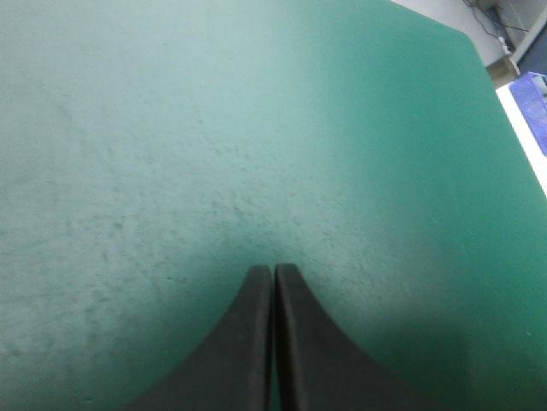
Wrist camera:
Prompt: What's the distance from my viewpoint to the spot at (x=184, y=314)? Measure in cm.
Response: 27.0 cm

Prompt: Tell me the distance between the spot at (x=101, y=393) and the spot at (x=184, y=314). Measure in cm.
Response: 6.2 cm

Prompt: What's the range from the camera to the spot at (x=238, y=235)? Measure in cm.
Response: 31.9 cm

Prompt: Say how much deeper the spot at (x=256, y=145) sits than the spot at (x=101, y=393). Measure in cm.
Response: 14.2 cm

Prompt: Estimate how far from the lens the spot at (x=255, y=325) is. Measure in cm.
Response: 8.4 cm

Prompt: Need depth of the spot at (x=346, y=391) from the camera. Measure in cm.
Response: 6.2 cm

